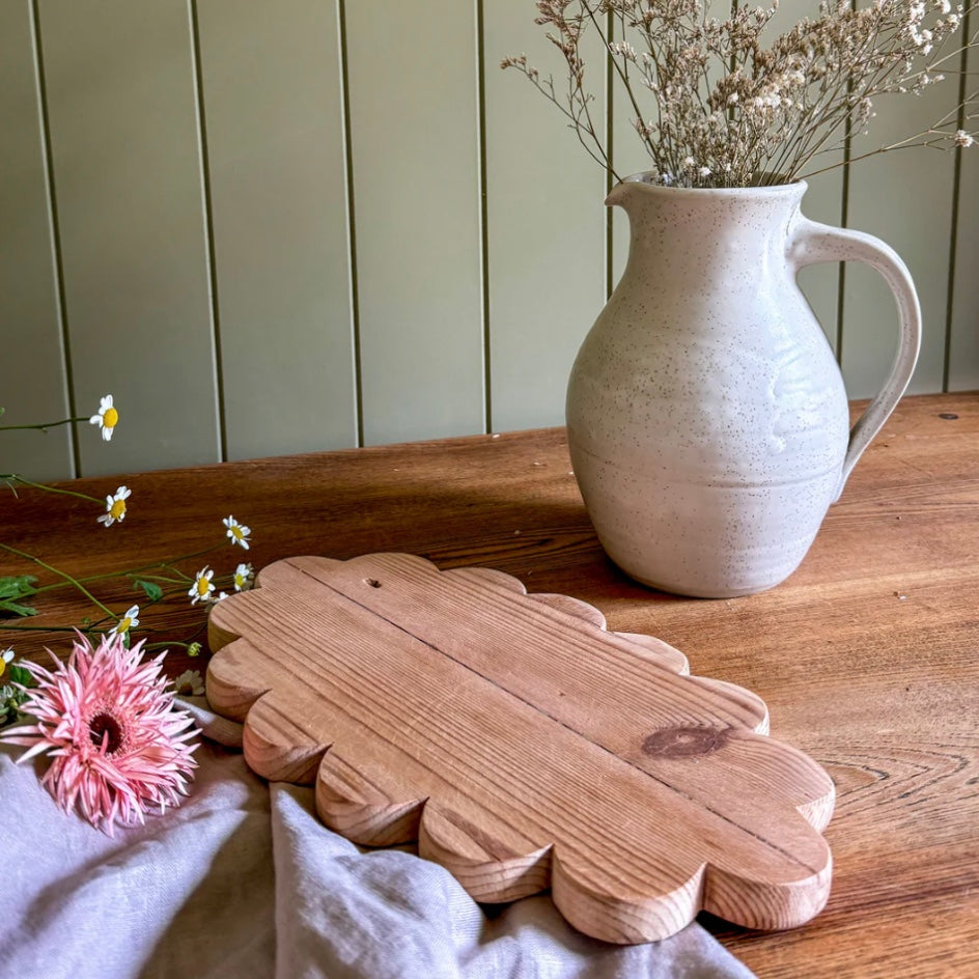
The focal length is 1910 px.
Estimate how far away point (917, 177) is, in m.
1.495
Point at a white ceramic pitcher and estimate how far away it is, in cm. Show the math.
Pixel: (722, 388)
Edges: (688, 593), (753, 189)
Apparent size = √((753 - 688)² + (593 - 189)²) = 409 px
Actual size ≈ 23.2 cm
Depth = focal length × actual size / apparent size = 1910 × 23.2 / 409 = 108.3 cm
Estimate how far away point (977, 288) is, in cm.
154.4
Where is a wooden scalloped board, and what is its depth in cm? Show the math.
Pixel: (524, 746)
Edges: (213, 621), (830, 870)
Apparent size = √((830 - 213)² + (870 - 621)²) = 665 px
Actual size ≈ 32.8 cm
Depth = focal length × actual size / apparent size = 1910 × 32.8 / 665 = 94.2 cm
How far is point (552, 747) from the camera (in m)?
0.936
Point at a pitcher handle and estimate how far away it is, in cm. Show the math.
Pixel: (908, 312)
Edges: (842, 491), (846, 229)
Apparent size = √((846 - 842)² + (491 - 229)²) = 262 px
Actual size ≈ 15.2 cm
Depth = focal length × actual size / apparent size = 1910 × 15.2 / 262 = 110.8 cm
